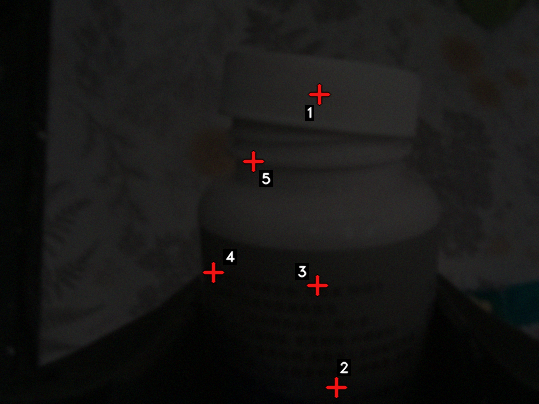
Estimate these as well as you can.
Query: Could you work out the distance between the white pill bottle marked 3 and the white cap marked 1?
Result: It comes to 3.2 cm.
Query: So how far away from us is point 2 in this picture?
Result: 9.6 cm.
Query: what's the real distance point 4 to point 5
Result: That's roughly 2.3 cm.
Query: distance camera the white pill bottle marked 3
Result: 9.2 cm from the camera.
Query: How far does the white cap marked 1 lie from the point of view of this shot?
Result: Estimated at 8.9 cm.
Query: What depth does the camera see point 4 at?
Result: About 10.4 cm.
